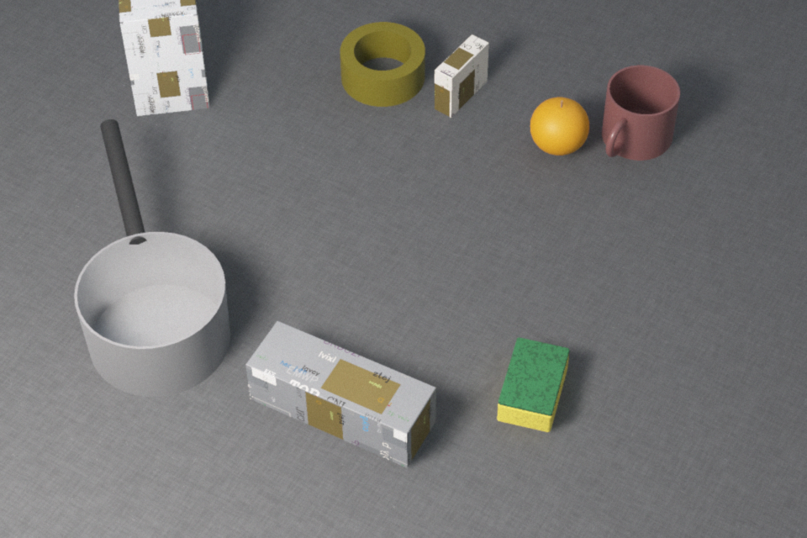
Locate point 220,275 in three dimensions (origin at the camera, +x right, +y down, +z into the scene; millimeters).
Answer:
(-209, 7, 1913)

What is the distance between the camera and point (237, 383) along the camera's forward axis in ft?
6.31

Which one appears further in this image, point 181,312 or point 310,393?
point 181,312

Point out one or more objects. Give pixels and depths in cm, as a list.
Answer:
- pot (150,300): 199.7 cm
- sponge (533,384): 187.3 cm

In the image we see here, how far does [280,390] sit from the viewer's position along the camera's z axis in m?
1.86

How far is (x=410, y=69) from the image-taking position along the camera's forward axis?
7.165 feet

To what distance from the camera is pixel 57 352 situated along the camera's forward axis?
1.95 metres

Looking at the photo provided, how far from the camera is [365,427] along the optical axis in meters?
1.83

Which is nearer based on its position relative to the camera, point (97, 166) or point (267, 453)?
point (267, 453)

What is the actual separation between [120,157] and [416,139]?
397 mm

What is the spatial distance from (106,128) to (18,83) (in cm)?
28.6

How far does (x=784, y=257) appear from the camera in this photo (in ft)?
6.69

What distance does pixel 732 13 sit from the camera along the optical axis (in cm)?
232.0

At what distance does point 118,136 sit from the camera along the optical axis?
201.3cm

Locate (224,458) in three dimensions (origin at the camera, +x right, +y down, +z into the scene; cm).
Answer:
(-19.9, 21.1, 185.9)

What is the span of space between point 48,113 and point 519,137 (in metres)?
0.62

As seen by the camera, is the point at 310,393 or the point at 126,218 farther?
the point at 126,218

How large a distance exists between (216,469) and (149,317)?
231 millimetres
